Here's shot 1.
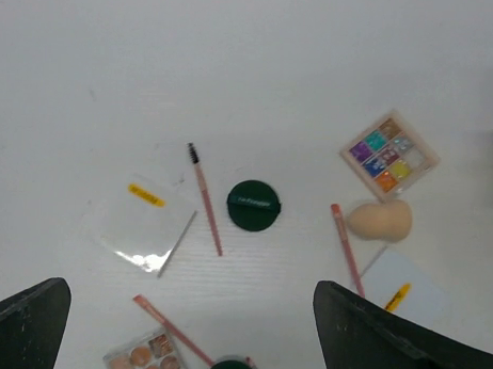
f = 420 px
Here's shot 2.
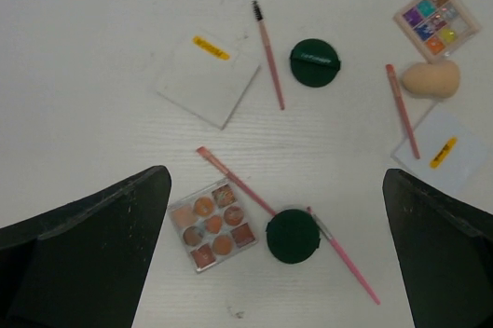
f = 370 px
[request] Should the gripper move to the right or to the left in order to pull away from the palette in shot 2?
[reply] left
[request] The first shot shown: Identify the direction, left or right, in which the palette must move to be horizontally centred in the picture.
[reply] left
